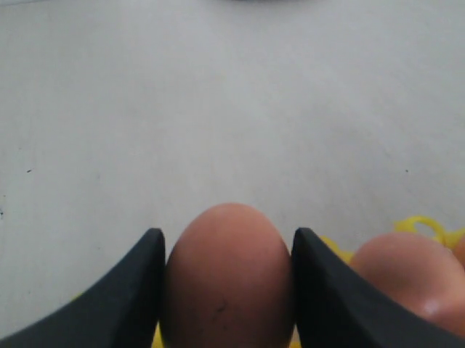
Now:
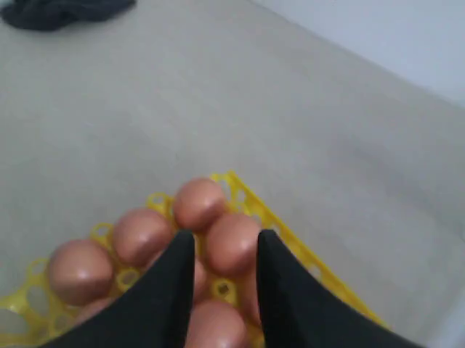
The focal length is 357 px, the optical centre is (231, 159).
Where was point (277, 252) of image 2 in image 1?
on the gripper
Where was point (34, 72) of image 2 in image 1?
[230, 28]
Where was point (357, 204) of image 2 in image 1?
out of view
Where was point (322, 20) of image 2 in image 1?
out of view
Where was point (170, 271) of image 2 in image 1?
on the gripper
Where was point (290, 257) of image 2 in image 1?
on the gripper
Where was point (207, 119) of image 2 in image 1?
[459, 114]
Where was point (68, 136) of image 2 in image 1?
[259, 98]
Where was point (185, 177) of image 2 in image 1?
[430, 189]
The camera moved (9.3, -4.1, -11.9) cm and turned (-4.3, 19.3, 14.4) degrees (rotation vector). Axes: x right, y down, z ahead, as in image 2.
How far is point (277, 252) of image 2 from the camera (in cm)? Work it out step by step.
Same point in image 1: it moves with the camera, so can't triangulate
Depth by eye: about 10.0 cm
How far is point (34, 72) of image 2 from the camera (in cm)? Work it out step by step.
Same point in image 1: (230, 28)
Lens distortion: small
Without the rotation = (230, 28) rotated by (4.3, -19.3, -14.4) degrees = (63, 6)
Shift in y = 6 - 72 = -66 px
Pixels from centre = 6 - 159 = -153 px
Depth = (focal length * move down - pixels from centre * move ahead) / shift = (357 * (-4.1) - (-153) * (-11.9)) / (-66) = (-1463.7 - 1820.7) / (-66) = -3284.4 / (-66) = 49.8 cm
